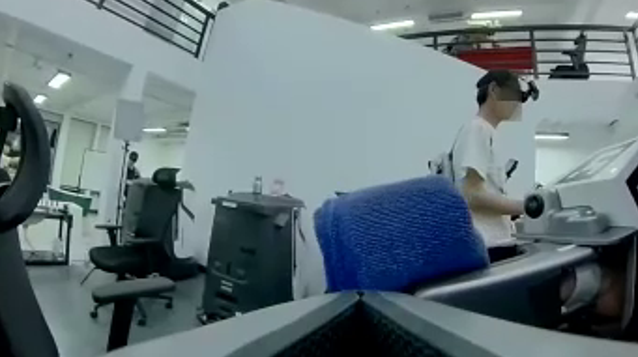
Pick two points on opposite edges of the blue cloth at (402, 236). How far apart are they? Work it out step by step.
Physical size ≈ 8.3 cm
Edges: (322, 253), (472, 222)
Apparent size = √((472 - 322)² + (253 - 222)²) = 153 px
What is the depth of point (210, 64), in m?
3.573
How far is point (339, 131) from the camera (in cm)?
252.3
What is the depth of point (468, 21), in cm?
609.3
